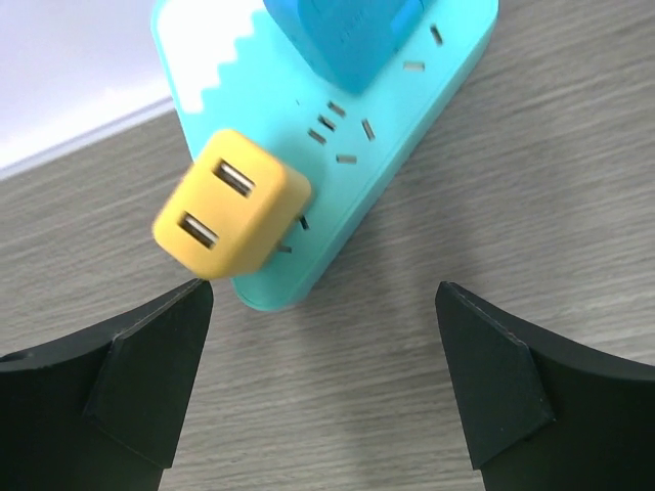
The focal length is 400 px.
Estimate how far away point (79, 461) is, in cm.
7.5
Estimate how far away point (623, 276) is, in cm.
14.6
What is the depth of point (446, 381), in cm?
16.0
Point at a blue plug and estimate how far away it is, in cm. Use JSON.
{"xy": [346, 38], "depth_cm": 11.7}
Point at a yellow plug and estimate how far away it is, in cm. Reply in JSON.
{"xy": [237, 202], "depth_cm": 10.8}
